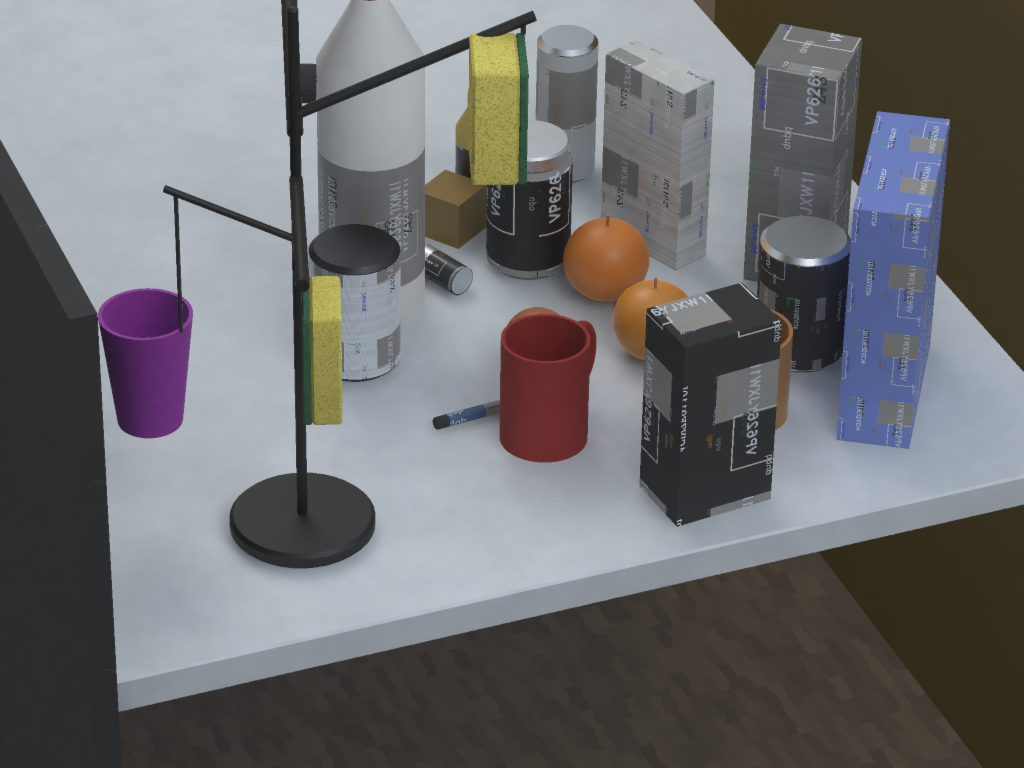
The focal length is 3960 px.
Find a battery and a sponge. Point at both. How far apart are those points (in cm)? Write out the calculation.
Battery: pixel (446, 271), depth: about 331.4 cm
Sponge: pixel (498, 109), depth: about 278.8 cm
Offset across the image: about 10.9 cm
Depth offset = 331.4 - 278.8 = 52.6 cm
Straight-line distance = sqrt(offset across the image^2 + depth offset^2) = sqrt(10.9^2 + 52.6^2) = 53.7 cm
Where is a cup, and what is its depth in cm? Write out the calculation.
Pixel: (147, 359)
Edge pixels: (145, 288), (145, 437)
Apparent size = 437 - 288 = 149 px
Real size: about 11.2 cm
Distance = focal length * real size / apparent size = 3960 * 11.2 / 149 = 297.7 cm
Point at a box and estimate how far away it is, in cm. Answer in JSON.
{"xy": [801, 132], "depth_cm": 325.4}
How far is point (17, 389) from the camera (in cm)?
290.6
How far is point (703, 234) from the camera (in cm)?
336.5
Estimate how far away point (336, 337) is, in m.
2.766
